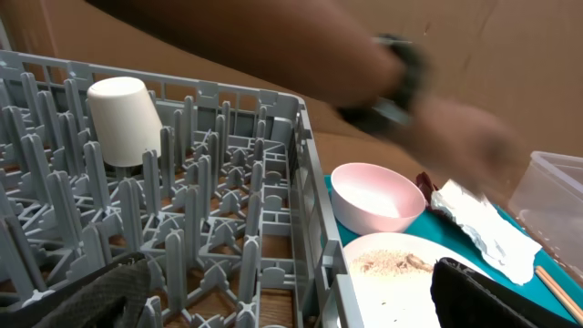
[request] In terms of width, is the white cup larger than 4 inches?
Options: No | Yes
[reply] No
[request] On the screen, which way vertically is the napkin at x=508, y=249 from the white cup? Up or down?
Options: up | down
[reply] down
[request] Could you check if the white cup is to the left or right of the bowl at x=377, y=199 in this image?
Options: right | left
[reply] left
[request] From the teal tray at x=428, y=228 to the white cup at x=126, y=119: what is the 3D move in camera-relative left/right, up/down and forward/back?
Options: 14.3 inches left, 5.3 inches up, 3.0 inches back | 14.3 inches right, 5.3 inches up, 3.0 inches back | 14.3 inches left, 5.3 inches down, 3.0 inches back | 14.3 inches right, 5.3 inches down, 3.0 inches back
[reply] 14.3 inches left, 5.3 inches up, 3.0 inches back
